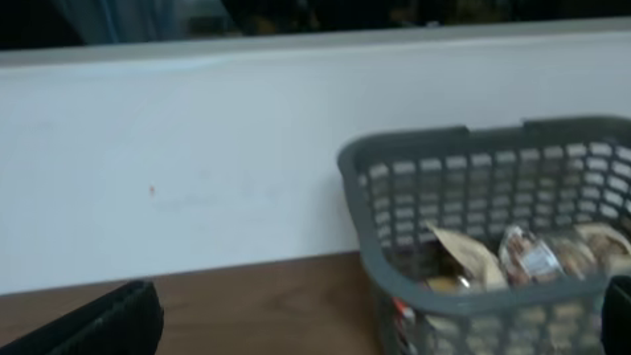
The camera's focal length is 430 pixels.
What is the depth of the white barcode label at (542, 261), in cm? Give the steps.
Physical size ≈ 4.2 cm
Edges: (527, 274), (553, 253)
Size in the image = √((553 - 527)² + (274 - 253)²) = 33 px
Depth = focal length · physical size / size in the image = 430 · 4.2 / 33 = 54.7 cm
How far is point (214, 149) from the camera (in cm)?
65.4
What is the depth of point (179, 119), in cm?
62.5
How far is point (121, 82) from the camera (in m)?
0.589
